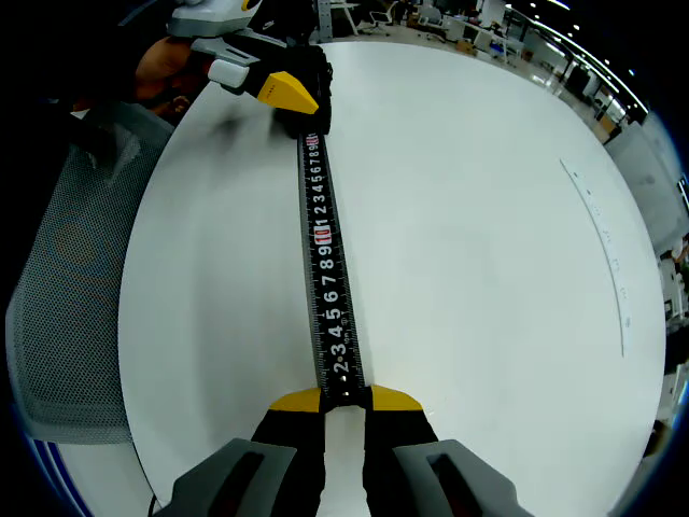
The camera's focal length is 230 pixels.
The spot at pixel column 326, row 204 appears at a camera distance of 14.0 centimetres.
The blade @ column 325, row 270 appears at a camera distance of 12.5 centimetres.
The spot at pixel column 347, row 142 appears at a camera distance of 17.4 centimetres.
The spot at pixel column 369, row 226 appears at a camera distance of 15.1 centimetres.
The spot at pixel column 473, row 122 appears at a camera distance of 18.5 centimetres.
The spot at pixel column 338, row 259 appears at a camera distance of 12.6 centimetres.
